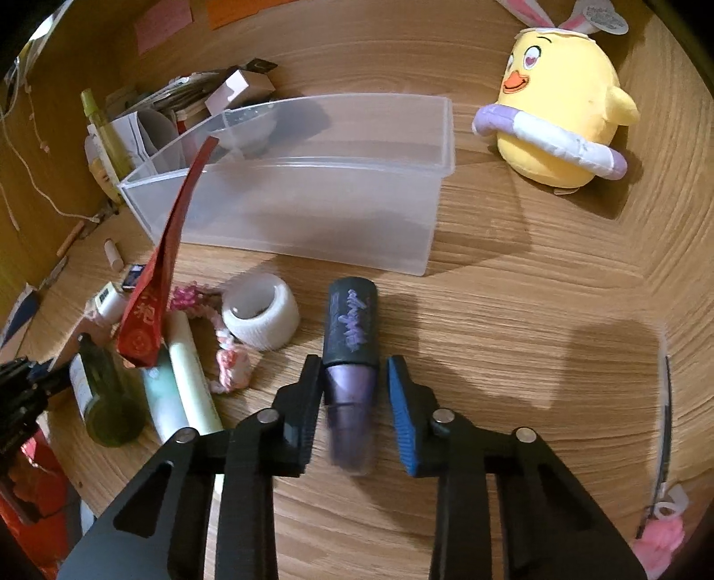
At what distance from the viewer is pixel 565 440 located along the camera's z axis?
9.2cm

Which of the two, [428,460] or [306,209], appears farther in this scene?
[306,209]

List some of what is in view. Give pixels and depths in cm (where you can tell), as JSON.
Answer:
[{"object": "yellow chick plush", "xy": [562, 102]}, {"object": "purple bottle", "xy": [350, 379], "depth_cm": 10.0}, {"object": "white tape roll", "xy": [261, 310]}, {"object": "wooden table", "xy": [513, 334], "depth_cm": 13.3}]

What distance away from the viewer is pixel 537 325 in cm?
13.4

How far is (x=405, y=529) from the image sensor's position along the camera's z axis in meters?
0.082

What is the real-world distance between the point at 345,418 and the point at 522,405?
88mm

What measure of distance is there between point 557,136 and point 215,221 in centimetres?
26.0

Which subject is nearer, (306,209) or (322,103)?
(306,209)

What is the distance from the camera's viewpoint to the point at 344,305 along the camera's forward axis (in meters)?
0.121

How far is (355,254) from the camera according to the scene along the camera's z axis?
6.52 inches

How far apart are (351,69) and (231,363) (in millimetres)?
371

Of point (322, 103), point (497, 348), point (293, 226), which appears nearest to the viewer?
point (497, 348)

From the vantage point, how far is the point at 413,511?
8.7 cm

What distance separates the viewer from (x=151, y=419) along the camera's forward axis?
11.8 centimetres

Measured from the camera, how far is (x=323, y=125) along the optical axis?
24.3cm

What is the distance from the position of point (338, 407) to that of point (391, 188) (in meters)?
0.096

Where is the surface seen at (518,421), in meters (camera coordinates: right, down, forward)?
(0.080, 0.061, 0.105)

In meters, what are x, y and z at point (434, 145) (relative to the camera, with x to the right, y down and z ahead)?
(0.080, -0.146, 0.231)
